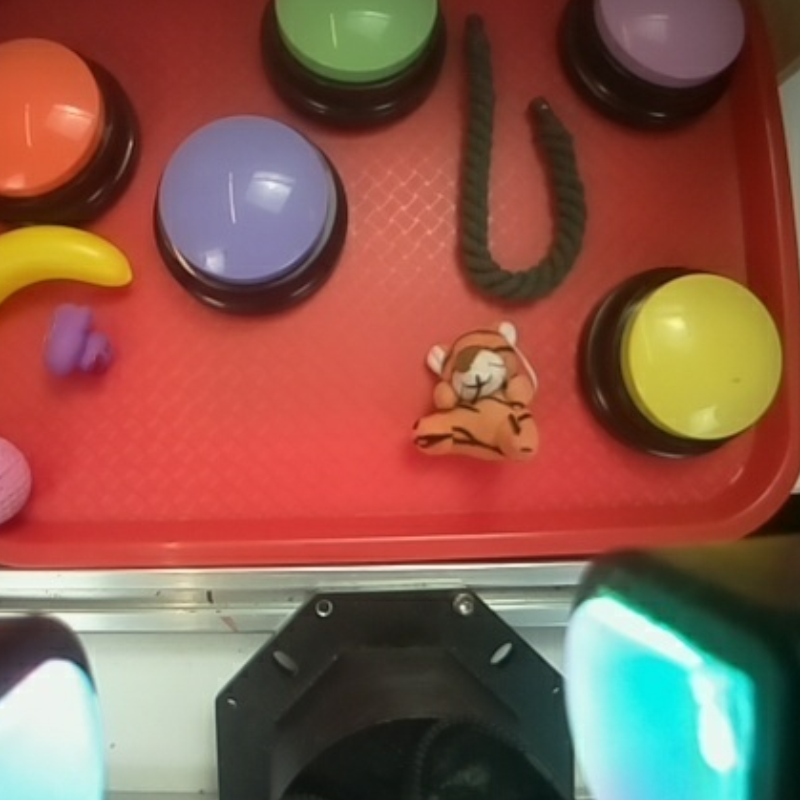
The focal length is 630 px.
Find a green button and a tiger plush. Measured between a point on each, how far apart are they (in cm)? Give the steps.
Green button: at (356, 18), depth ~ 26.3 cm
Tiger plush: at (482, 419), depth ~ 26.5 cm
Offset across the image ~ 18.0 cm
Depth offset = 26.5 - 26.3 = 0.2 cm
Straight-line distance = sqrt(offset across the image**2 + depth offset**2) = sqrt(18.0**2 + 0.2**2) = 18.0 cm
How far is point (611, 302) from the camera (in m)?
0.28
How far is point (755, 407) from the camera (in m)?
0.27
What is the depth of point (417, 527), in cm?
28.3
